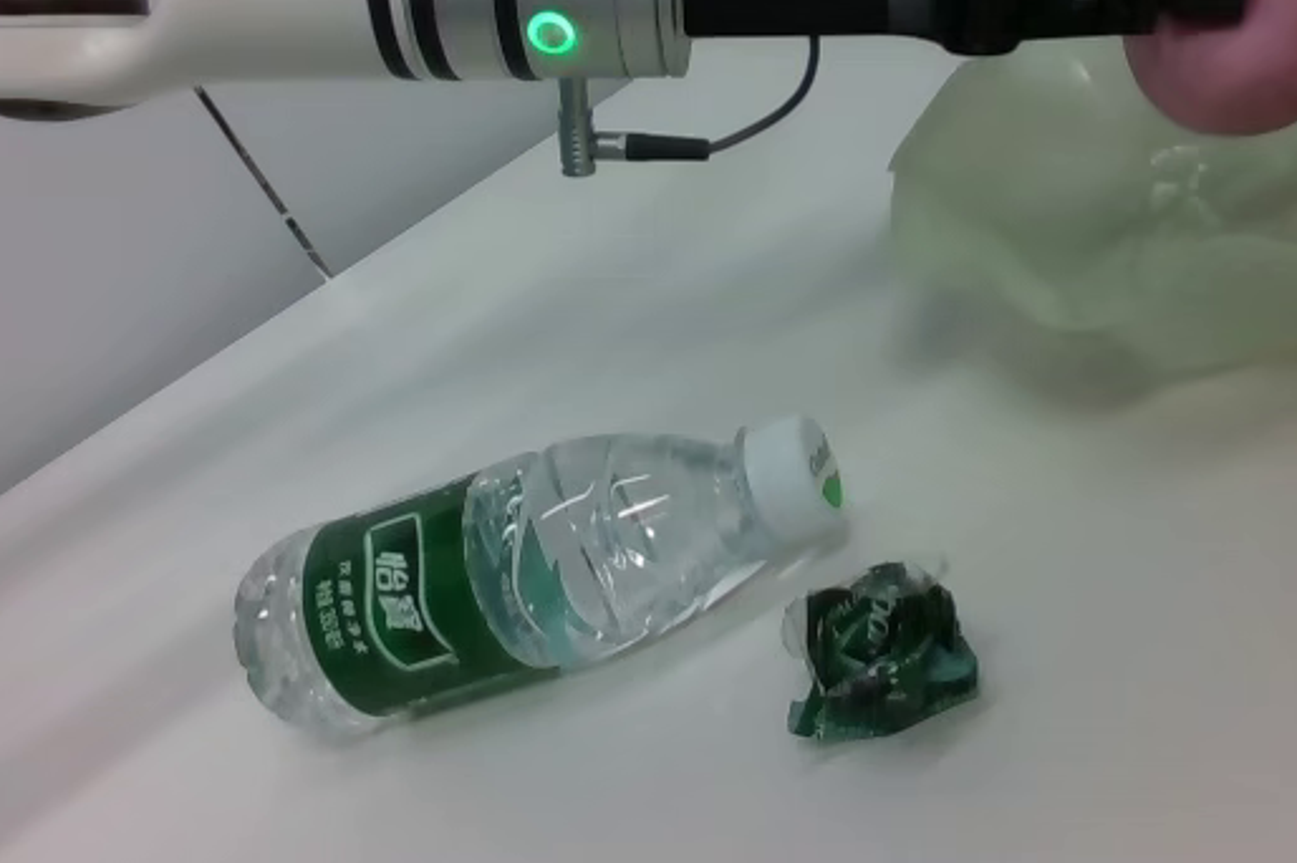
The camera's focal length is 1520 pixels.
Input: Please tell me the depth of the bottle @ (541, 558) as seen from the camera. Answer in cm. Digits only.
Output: 41.1
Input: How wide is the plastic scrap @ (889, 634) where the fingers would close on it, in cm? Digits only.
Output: 3.8
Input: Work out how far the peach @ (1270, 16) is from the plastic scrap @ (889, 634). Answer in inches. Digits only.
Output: 6.9
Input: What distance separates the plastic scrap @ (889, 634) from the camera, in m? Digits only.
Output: 0.359
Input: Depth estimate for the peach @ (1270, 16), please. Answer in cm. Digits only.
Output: 37.2
